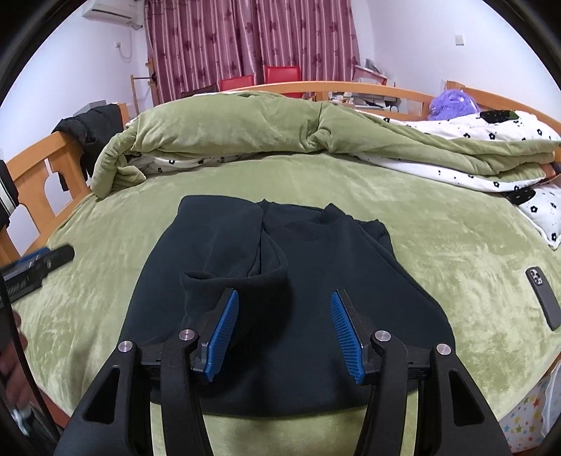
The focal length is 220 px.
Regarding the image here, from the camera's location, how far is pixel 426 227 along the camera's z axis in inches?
13.32

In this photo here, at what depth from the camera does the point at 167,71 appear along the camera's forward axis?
1.61 meters

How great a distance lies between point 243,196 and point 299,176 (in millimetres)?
157

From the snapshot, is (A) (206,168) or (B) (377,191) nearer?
(B) (377,191)

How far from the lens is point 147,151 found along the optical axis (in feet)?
2.07

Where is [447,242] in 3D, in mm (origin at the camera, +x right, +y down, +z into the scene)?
(285, 5, 302)

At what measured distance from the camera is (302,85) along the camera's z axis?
2.804 feet

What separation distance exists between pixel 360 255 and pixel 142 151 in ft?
2.67

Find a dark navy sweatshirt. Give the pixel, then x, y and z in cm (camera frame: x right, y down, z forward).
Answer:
(316,253), at (4.0, 1.8, 27.8)

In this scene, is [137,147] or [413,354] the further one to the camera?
[137,147]

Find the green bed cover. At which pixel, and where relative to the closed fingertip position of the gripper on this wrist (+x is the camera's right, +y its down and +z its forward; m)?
(438, 225), offset (0.293, -0.064, 0.210)

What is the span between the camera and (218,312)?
0.09 metres

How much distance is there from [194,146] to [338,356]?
68.2 centimetres

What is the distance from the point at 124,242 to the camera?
0.39m

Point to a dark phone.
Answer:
[542,296]

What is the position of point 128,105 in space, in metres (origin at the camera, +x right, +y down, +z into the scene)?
(-1.553, -1.323, 1.411)

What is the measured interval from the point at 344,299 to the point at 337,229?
206 millimetres

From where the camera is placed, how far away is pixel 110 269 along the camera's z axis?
32.1cm

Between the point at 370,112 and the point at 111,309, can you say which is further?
the point at 370,112

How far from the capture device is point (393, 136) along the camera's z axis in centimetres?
52.5
